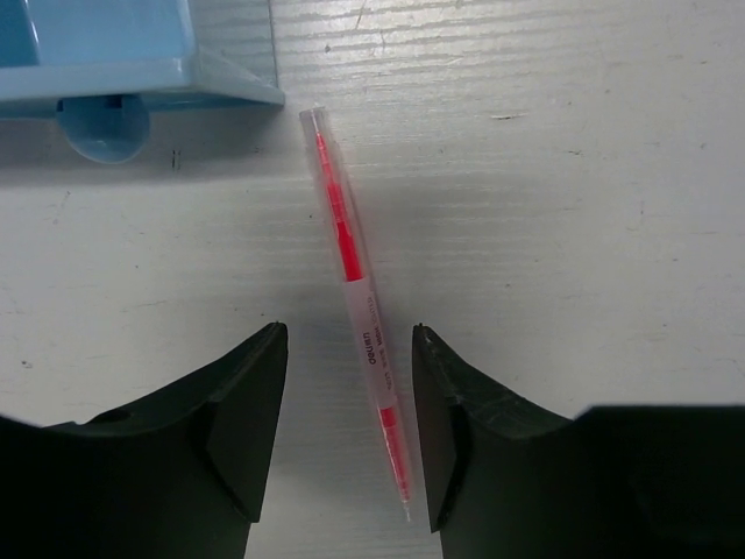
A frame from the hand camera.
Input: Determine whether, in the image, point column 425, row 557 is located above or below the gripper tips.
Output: below
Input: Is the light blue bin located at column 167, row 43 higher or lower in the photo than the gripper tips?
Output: higher
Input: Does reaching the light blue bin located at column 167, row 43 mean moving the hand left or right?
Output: left
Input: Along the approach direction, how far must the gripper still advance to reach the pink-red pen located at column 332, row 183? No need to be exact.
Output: 3 cm
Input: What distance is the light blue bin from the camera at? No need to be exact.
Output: 13 cm
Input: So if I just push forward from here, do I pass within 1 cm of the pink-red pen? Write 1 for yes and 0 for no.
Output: 0
